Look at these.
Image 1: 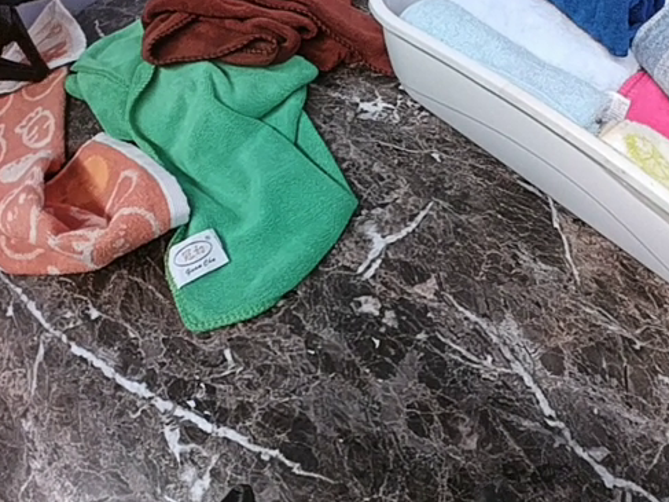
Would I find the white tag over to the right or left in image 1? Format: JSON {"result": "left"}
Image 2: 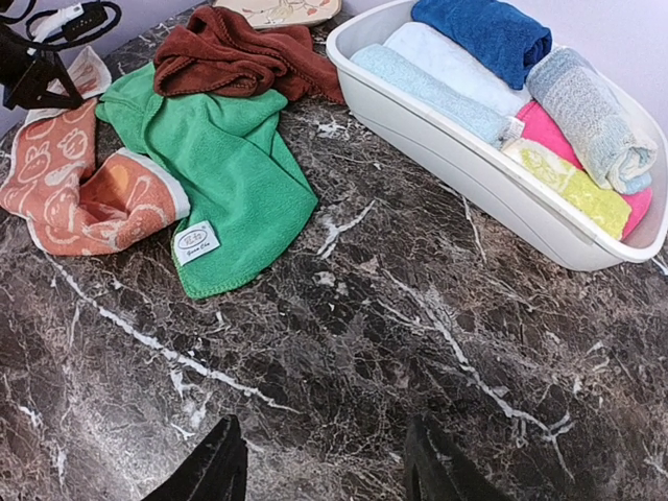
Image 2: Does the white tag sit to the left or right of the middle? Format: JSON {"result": "left"}
